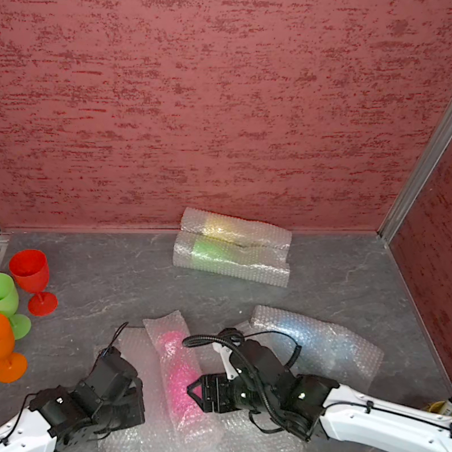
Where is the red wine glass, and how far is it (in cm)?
(30, 270), 92.0 cm
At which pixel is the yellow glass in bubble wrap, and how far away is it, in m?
(241, 231), 1.127 m
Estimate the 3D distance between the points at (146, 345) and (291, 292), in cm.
42.3
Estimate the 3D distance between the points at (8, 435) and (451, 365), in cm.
99.9
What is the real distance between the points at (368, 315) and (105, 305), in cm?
68.0
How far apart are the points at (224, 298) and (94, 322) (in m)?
0.340
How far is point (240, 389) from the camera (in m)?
0.708
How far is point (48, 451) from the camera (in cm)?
54.9
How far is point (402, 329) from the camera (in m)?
1.034
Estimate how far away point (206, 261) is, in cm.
107.5
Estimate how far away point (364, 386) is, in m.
0.875
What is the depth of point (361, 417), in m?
0.539
